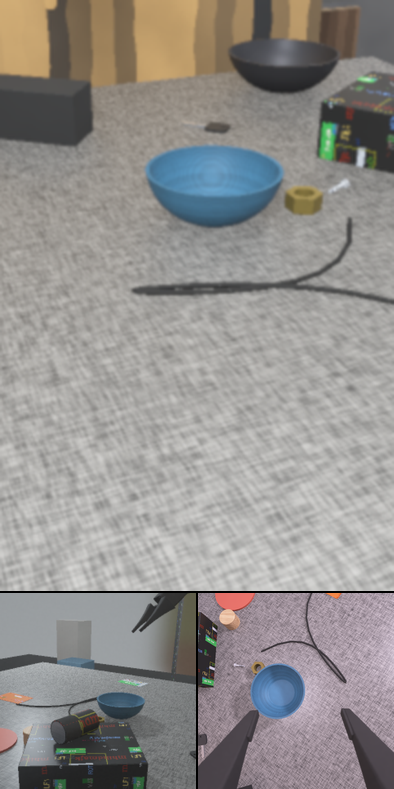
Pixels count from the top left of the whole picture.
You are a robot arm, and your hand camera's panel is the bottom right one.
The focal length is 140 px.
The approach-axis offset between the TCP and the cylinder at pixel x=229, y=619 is 261 millimeters.
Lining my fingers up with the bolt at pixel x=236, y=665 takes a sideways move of 138 millimeters left.
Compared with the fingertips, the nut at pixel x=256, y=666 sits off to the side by 91 millimeters left.
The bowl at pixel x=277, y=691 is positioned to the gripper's left.
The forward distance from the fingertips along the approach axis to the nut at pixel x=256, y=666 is 198 millimeters.
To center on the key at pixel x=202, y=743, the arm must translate left.
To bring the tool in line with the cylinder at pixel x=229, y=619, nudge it left.
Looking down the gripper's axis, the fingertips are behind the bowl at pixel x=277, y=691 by 158 millimeters.
